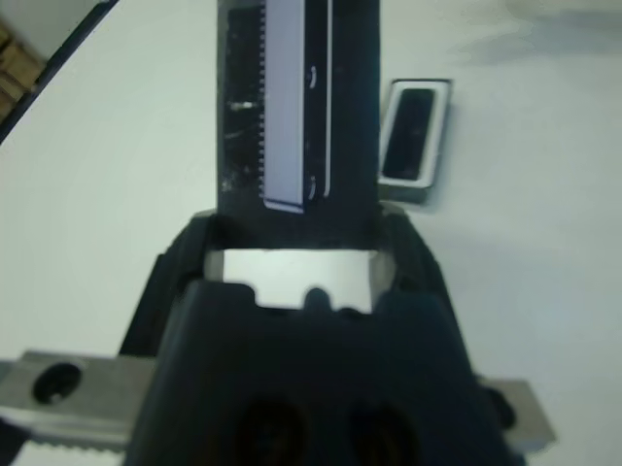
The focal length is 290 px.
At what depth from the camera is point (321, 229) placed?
101 mm

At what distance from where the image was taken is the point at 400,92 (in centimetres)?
24.3

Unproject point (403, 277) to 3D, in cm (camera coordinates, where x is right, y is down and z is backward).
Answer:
(2.8, 1.1, -7.4)

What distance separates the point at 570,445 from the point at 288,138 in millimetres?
207

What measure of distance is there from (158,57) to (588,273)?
0.528 m

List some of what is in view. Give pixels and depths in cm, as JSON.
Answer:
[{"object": "box", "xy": [442, 116], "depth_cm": 22.4}, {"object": "lid", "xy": [296, 107], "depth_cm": 9.5}]

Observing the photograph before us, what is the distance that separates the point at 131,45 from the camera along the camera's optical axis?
1.485 ft

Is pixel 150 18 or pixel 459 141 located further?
pixel 150 18

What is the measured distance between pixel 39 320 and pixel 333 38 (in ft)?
1.155

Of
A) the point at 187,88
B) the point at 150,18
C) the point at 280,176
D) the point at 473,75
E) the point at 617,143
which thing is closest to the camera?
the point at 280,176

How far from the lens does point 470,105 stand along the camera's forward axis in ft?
0.792

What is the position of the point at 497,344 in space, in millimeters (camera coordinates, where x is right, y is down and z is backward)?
(120, 65, -168)

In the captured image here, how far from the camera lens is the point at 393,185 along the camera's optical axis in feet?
0.702

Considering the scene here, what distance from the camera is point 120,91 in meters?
0.403

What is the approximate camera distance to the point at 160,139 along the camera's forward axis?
1.108 ft

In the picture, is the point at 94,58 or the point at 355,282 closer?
the point at 355,282

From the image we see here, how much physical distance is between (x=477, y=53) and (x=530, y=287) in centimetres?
21.9

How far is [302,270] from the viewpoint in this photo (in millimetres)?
224
